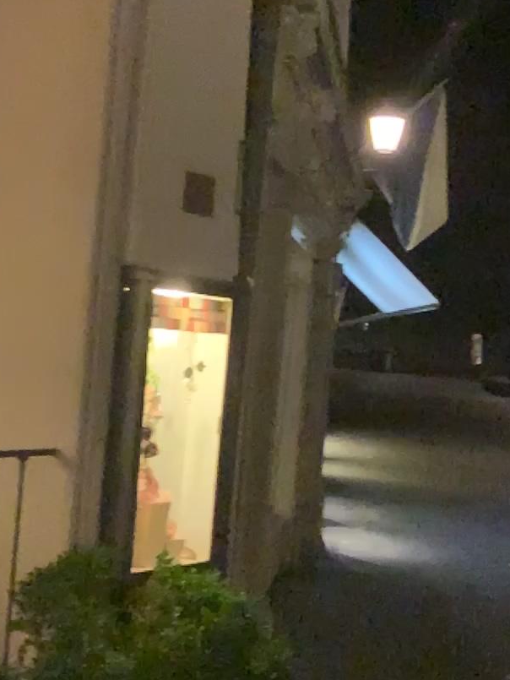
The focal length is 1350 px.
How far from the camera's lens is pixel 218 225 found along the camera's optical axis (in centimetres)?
463

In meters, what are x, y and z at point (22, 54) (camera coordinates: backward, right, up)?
(-4.43, -0.78, 0.95)

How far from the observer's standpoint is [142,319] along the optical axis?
4.36 m

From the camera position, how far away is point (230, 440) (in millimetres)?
4784

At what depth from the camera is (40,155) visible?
4383 millimetres

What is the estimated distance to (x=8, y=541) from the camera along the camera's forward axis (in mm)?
4335

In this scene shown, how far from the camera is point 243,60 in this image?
4708 millimetres

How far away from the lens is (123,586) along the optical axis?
3975 millimetres

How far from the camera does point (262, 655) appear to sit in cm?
379

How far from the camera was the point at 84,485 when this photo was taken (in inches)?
171
